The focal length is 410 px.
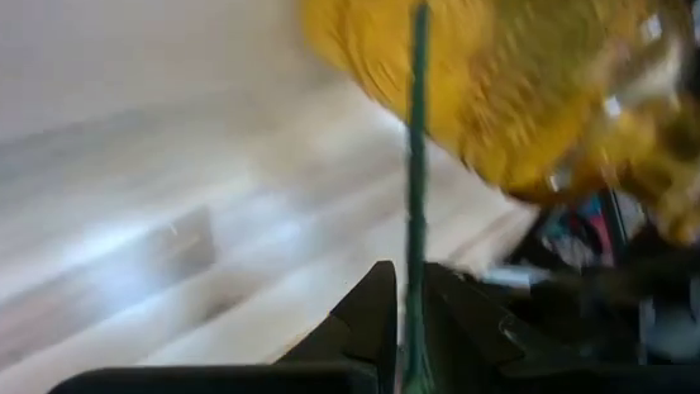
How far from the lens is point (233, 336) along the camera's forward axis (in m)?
0.233

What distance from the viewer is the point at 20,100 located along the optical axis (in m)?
0.099

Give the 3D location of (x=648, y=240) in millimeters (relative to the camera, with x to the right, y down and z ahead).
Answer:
(184, 26, 240)

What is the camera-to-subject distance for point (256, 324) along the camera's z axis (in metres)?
0.241

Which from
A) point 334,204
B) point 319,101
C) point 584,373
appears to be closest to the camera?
point 584,373

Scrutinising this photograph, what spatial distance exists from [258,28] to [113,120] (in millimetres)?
50

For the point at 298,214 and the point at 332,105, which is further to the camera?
the point at 298,214

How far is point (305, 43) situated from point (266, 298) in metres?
0.144

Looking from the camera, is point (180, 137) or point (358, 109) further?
point (358, 109)

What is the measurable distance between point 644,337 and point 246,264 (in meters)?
0.177

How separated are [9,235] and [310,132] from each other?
10.3 cm

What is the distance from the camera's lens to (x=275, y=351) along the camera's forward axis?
0.283 m

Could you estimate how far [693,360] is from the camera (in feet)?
0.532

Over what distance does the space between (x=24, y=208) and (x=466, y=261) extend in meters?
0.482

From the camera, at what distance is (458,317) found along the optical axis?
72 millimetres

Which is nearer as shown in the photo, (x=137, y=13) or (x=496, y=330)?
(x=496, y=330)

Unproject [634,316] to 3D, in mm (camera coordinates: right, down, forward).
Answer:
(121, 51, 165)

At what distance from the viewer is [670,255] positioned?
22.5cm

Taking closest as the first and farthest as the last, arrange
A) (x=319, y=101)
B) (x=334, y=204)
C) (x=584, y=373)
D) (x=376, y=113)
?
(x=584, y=373) → (x=319, y=101) → (x=376, y=113) → (x=334, y=204)

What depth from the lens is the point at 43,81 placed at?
0.100 m

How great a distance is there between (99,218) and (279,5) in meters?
0.086

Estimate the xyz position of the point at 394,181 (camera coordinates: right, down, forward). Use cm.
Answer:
(2.7, -0.9, 25.1)

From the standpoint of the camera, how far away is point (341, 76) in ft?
0.538
